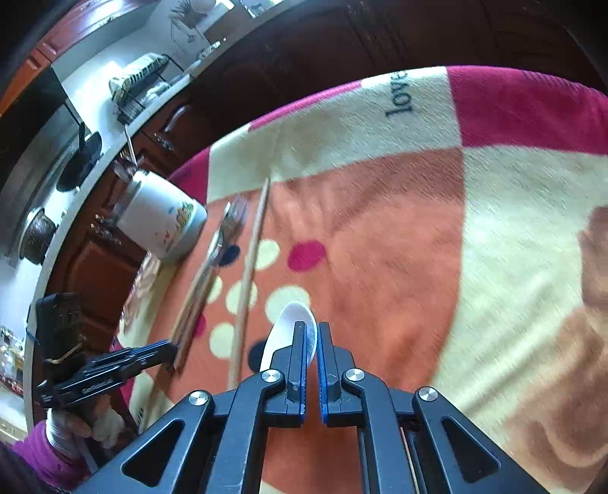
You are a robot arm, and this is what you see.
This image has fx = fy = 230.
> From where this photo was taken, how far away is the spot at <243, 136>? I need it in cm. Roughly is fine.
It's roughly 27 centimeters from the lens.
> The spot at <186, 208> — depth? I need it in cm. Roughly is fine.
It's 29 centimeters away.
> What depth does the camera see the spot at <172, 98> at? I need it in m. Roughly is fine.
It's roughly 0.71 meters from the lens.
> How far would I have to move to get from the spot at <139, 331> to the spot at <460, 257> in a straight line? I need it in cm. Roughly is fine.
Close to 41 centimeters.
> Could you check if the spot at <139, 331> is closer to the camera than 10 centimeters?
No
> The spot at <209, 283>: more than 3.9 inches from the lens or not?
Yes
